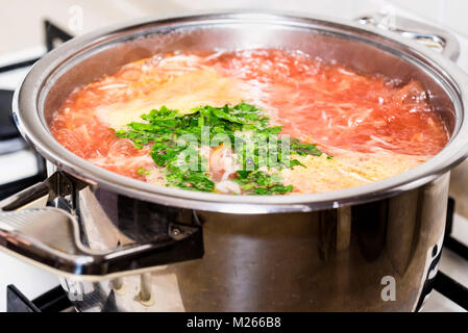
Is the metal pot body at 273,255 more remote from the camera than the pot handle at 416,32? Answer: No.
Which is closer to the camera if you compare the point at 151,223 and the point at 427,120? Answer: point at 151,223
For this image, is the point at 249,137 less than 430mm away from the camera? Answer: No.
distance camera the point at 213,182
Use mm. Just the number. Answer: 604
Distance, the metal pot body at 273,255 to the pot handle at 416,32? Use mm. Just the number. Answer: 247
